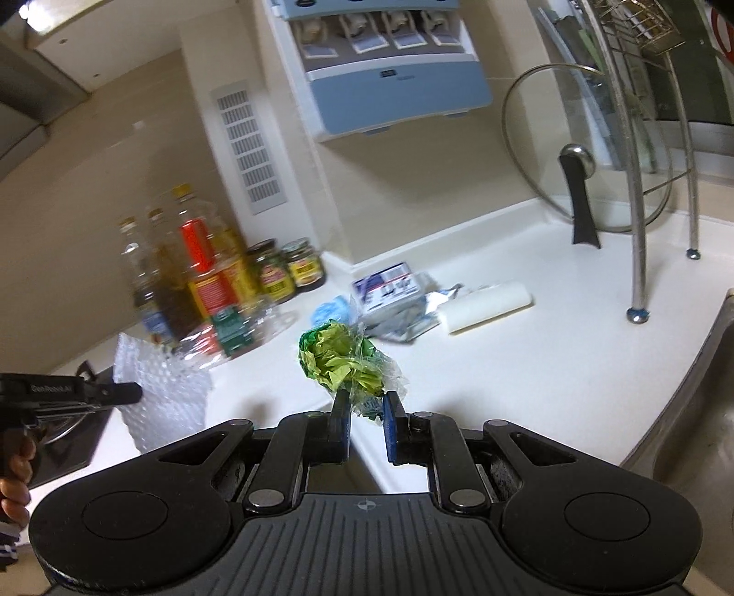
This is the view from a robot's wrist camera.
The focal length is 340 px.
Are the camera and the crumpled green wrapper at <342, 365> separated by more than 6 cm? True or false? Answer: true
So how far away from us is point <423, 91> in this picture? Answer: 42.8 cm
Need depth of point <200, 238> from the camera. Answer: 55.1 cm
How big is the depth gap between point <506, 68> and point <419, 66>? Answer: 11.9 cm
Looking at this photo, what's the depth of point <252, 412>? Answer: 37.6 cm
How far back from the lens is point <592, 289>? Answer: 38.3 cm
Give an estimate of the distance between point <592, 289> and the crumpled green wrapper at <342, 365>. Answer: 39.6 cm
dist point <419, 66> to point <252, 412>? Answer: 53.4 cm
